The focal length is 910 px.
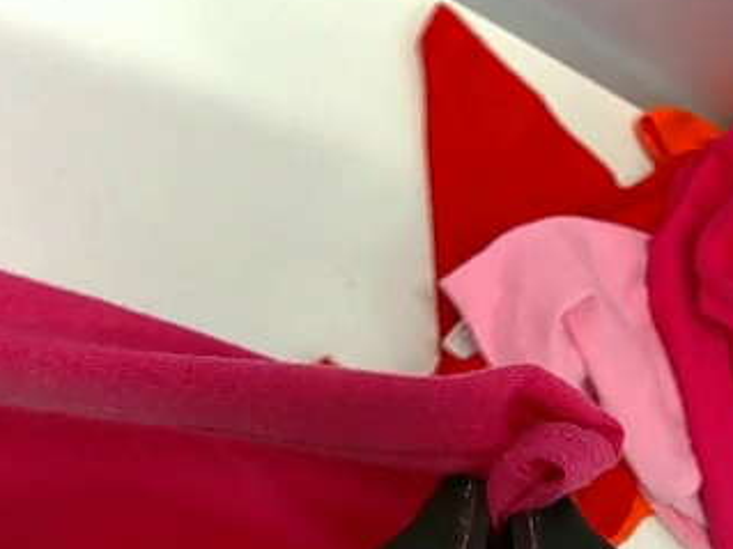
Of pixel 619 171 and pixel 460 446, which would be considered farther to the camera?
pixel 619 171

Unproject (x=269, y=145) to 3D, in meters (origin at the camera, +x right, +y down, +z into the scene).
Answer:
(-0.044, -0.060, 0.444)

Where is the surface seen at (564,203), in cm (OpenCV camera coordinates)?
(11.0, -3.9, 49.6)

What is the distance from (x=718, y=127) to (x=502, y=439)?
50.4 cm

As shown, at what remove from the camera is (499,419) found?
12.9 cm

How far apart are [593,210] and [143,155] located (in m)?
0.235

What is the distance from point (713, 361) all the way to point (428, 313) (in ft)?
0.504

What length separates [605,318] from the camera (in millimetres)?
423

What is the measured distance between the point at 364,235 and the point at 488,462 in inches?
13.01

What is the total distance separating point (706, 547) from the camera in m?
0.503

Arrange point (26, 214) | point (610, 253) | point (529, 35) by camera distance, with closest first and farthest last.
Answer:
point (26, 214)
point (610, 253)
point (529, 35)

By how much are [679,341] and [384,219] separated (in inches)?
6.49

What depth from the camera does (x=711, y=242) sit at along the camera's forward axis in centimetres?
43.2

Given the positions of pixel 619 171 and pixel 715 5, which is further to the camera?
pixel 619 171

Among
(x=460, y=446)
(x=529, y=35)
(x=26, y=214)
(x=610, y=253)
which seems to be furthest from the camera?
(x=529, y=35)

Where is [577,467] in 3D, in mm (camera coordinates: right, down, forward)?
(29, 26, 120)

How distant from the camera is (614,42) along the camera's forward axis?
1.724 ft

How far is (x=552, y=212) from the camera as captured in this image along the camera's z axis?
1.617ft

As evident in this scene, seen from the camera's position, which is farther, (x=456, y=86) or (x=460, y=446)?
(x=456, y=86)

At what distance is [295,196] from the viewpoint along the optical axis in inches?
17.54

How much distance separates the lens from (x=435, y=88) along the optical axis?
0.477 meters

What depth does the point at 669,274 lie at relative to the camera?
1.482ft

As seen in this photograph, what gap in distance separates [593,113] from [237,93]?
0.209m
